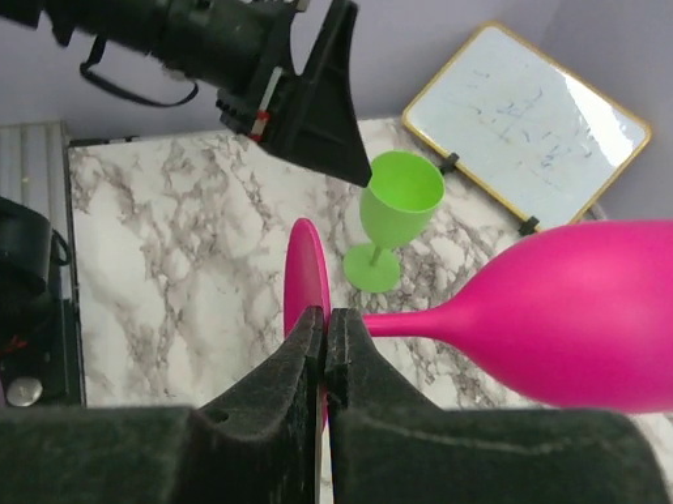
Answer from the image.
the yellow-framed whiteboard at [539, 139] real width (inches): 8
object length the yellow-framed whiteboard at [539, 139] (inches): 12
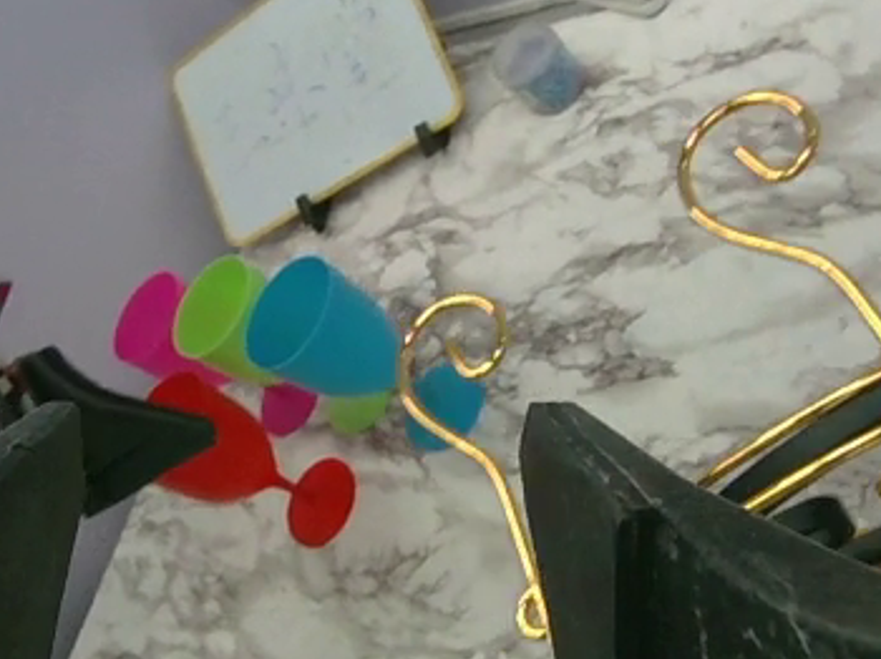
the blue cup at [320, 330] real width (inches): 3
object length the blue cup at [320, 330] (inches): 4
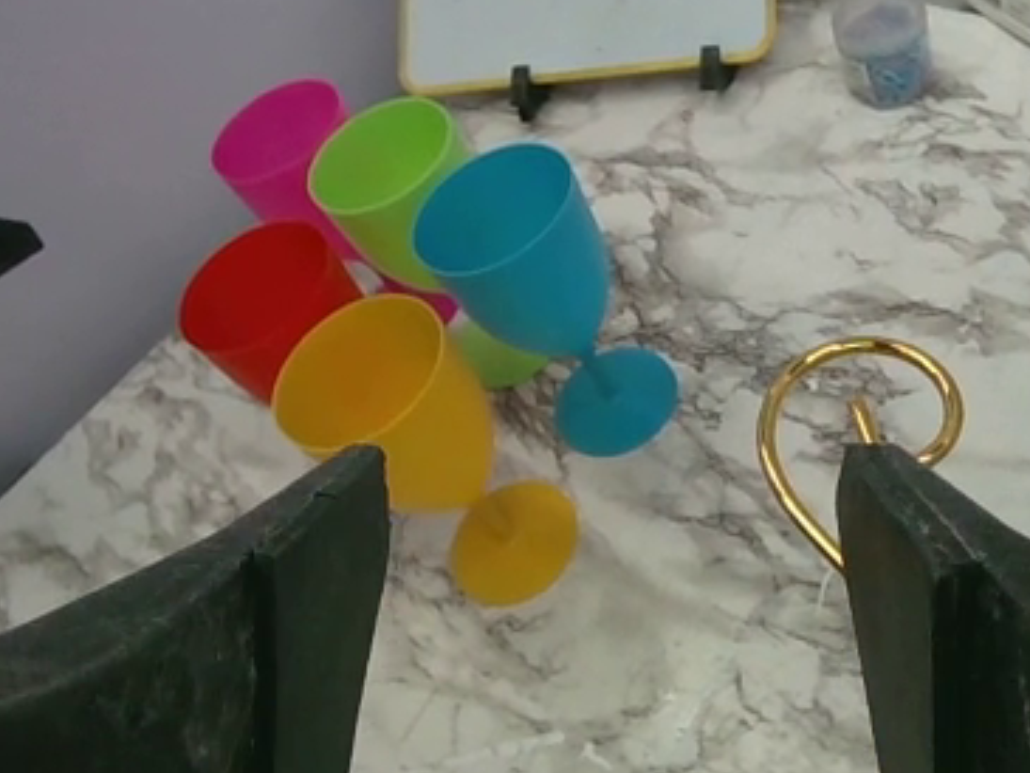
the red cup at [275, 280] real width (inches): 3
